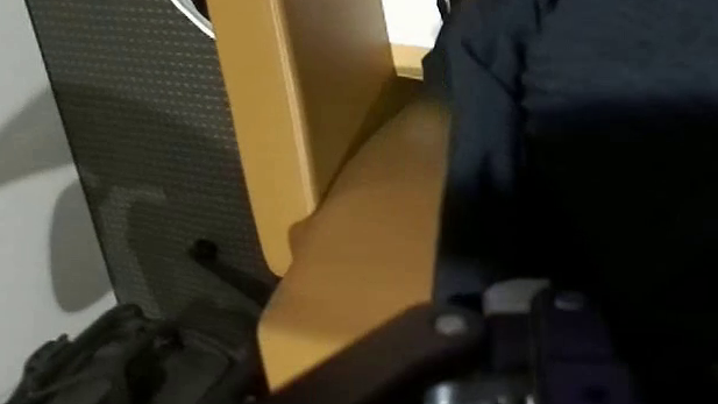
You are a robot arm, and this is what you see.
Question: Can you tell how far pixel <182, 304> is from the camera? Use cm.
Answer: 242.6 centimeters

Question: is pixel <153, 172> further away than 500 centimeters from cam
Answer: No

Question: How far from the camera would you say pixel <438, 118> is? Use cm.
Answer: 110.9 centimeters

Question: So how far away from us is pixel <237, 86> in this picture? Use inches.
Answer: 39.9 inches

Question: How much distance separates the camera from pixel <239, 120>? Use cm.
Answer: 103.8 centimeters

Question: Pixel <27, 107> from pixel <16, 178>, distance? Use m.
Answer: 0.180 meters

